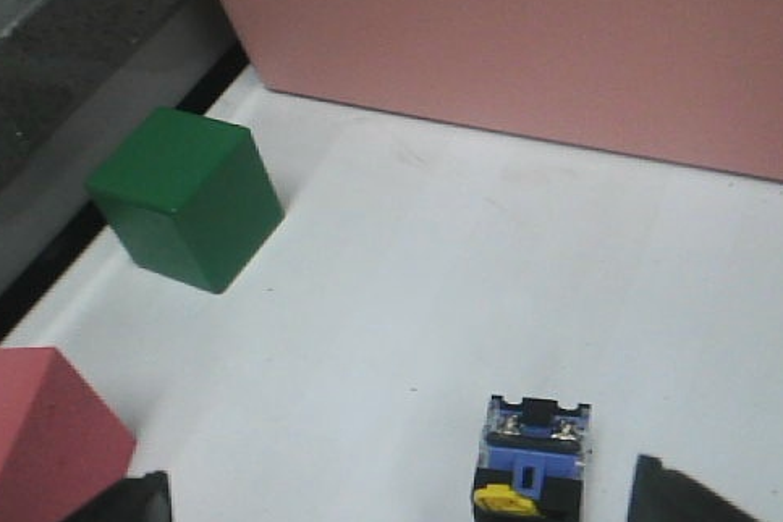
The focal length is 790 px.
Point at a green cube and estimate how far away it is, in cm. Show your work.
Location: (185, 194)
Opposite edges: (129, 135), (253, 254)
Apparent size = √((253 - 129)² + (254 - 135)²) = 172 px
Real size ≈ 6.6 cm
Depth = focal length × real size / apparent size = 790 × 6.6 / 172 = 30.3 cm
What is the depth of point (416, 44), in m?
0.32
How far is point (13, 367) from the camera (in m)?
0.24
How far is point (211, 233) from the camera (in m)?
0.31
